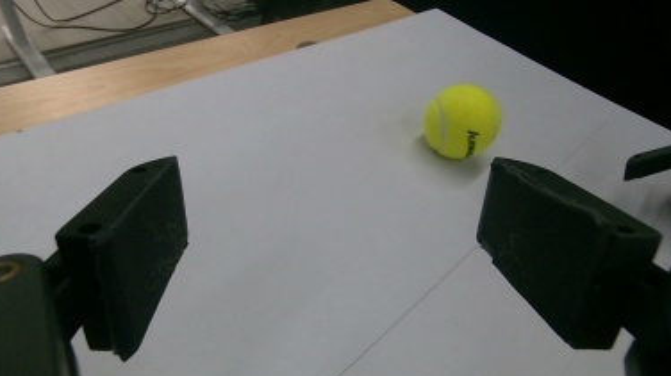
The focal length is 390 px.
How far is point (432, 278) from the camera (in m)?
0.272
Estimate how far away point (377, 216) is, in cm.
30.4
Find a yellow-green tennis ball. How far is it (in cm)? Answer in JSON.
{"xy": [463, 113], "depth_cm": 32.6}
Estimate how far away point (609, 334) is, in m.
0.074
